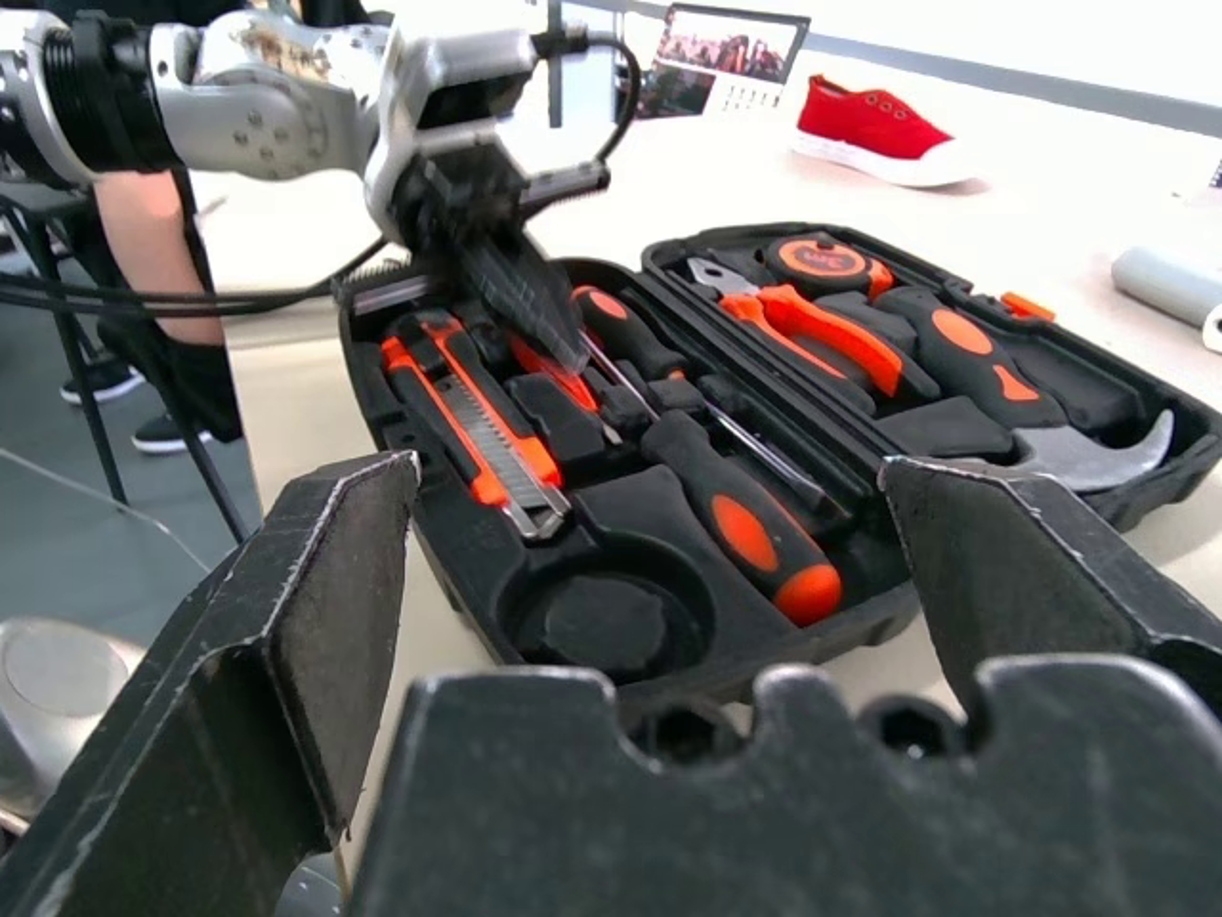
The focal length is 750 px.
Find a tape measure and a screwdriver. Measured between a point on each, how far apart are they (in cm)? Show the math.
Tape measure: at (821, 266), depth ≈ 38.5 cm
Screwdriver: at (774, 553), depth ≈ 22.2 cm
Offset in the image plane ≈ 14.2 cm
Depth offset = 38.5 - 22.2 = 16.3 cm
Straight-line distance = √(offset in the image plane² + depth offset²) = √(14.2² + 16.3²) = 21.6 cm
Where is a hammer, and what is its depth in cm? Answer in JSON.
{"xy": [969, 363], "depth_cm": 31.1}
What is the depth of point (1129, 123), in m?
0.703
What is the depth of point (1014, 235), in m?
0.533
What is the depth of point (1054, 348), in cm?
33.2
